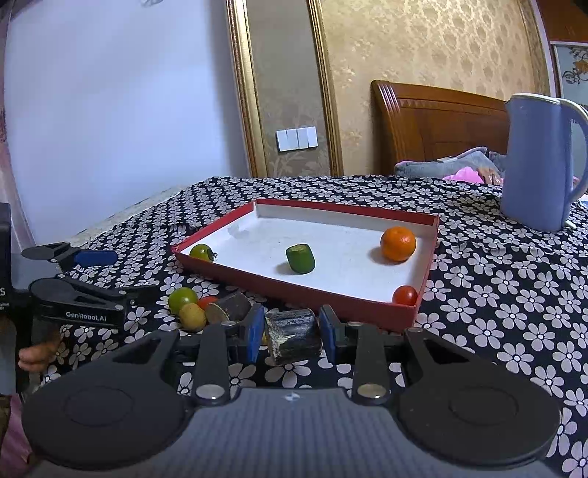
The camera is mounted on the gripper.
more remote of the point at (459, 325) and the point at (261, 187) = The point at (261, 187).
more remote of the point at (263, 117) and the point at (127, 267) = The point at (263, 117).
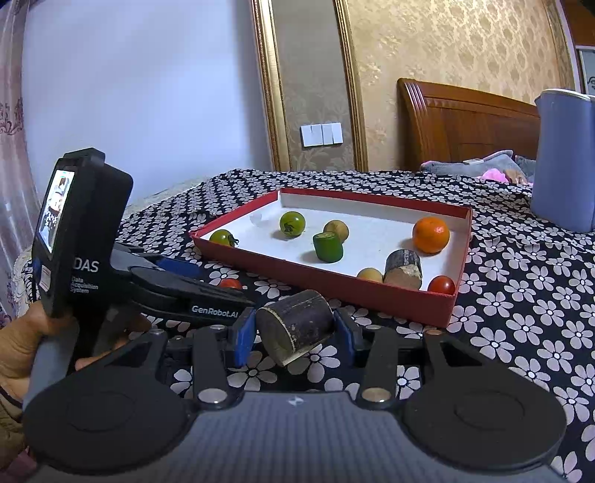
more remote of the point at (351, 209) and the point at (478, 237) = The point at (351, 209).
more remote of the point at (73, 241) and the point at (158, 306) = The point at (158, 306).
